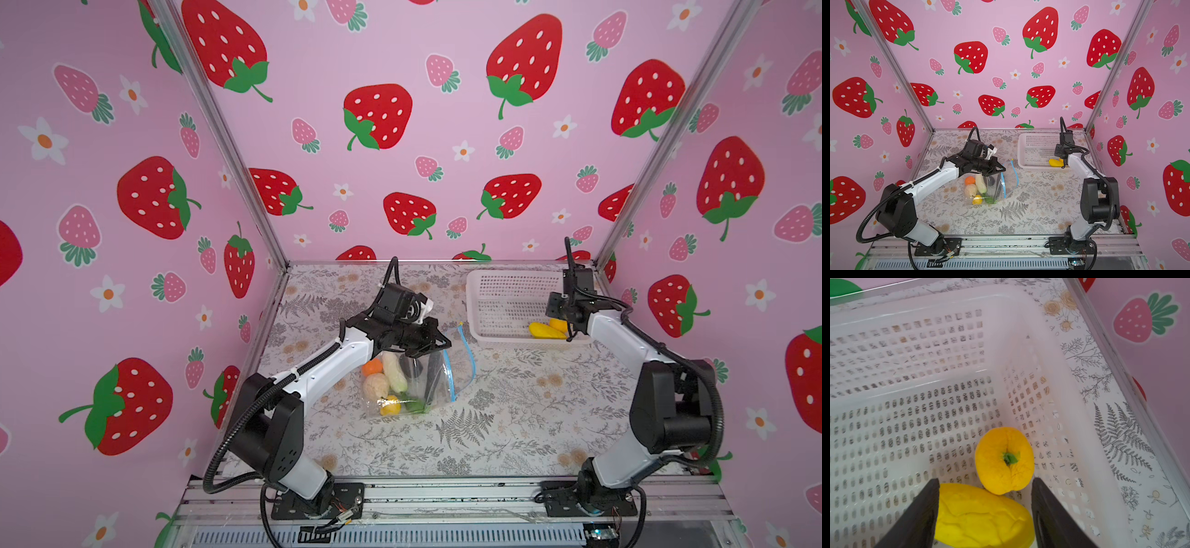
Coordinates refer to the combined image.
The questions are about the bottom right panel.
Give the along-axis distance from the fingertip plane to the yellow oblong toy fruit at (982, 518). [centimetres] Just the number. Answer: 2.9
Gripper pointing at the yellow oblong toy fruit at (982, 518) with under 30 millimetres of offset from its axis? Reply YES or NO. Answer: NO
